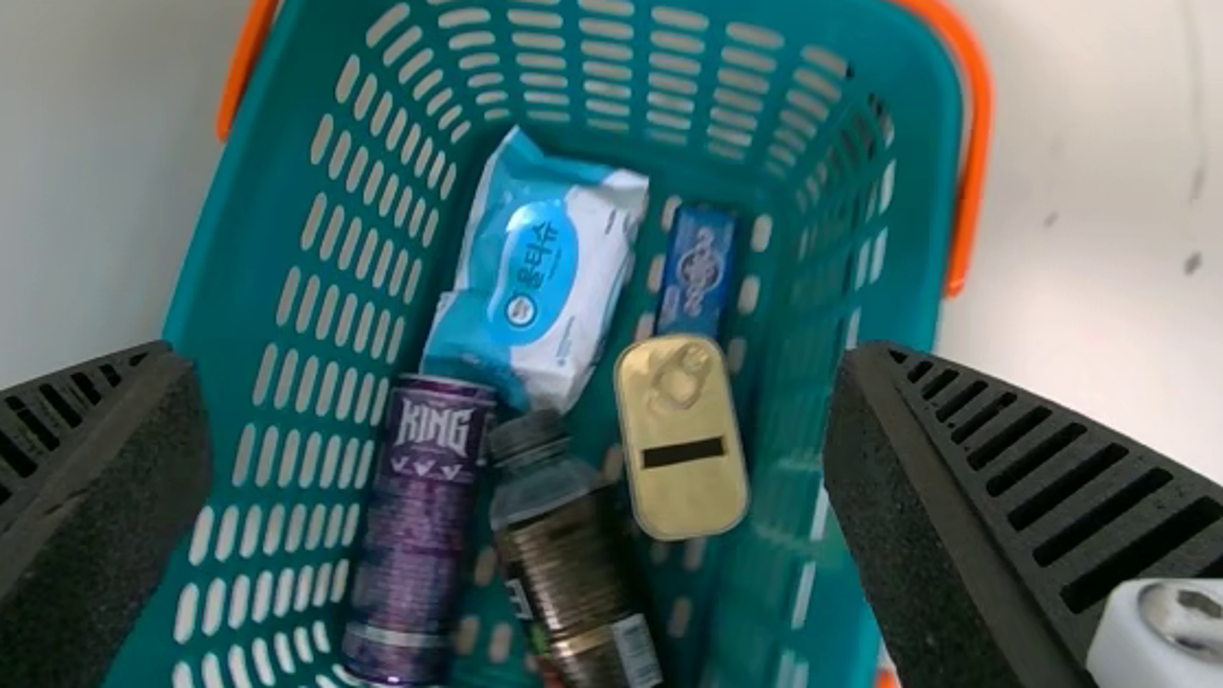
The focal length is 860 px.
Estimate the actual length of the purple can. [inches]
Best guess, 5.9 inches.

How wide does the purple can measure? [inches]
roughly 2.2 inches

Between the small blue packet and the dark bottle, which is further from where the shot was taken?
The small blue packet, I'd say.

